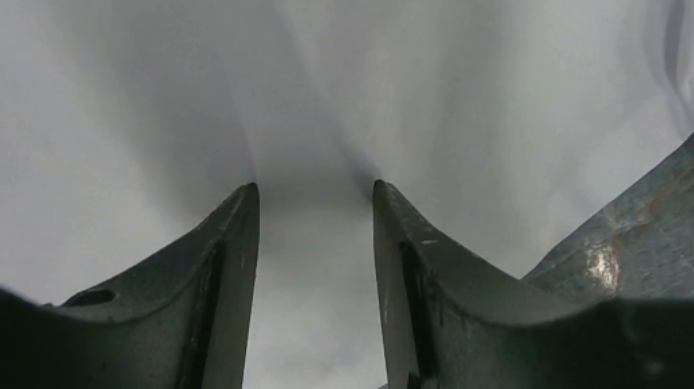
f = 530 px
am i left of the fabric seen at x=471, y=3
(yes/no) Yes
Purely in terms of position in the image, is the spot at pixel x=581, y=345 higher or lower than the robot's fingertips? Lower
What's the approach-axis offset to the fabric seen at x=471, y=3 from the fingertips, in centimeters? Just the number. 2.8
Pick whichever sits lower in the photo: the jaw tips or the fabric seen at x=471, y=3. The jaw tips
